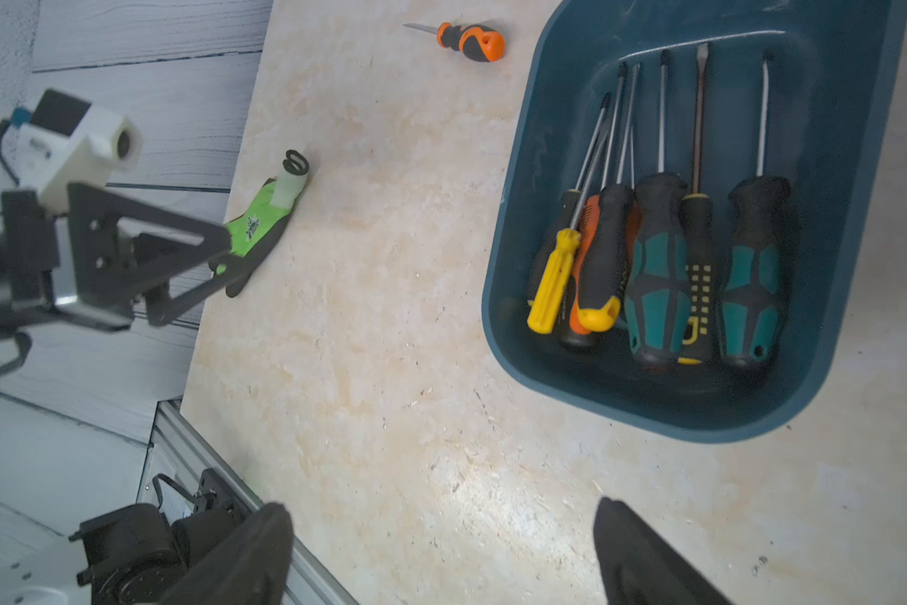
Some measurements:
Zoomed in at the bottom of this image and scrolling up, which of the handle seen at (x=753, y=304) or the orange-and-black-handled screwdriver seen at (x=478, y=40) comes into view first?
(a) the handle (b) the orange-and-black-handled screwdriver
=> (a)
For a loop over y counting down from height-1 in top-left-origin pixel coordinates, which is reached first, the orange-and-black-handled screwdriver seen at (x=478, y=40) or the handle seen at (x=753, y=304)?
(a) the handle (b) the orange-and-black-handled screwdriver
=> (a)
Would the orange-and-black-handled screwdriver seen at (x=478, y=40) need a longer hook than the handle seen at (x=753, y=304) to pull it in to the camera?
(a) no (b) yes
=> (b)
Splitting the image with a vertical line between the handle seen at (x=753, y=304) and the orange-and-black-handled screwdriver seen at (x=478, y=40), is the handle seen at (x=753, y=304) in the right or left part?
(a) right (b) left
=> (a)
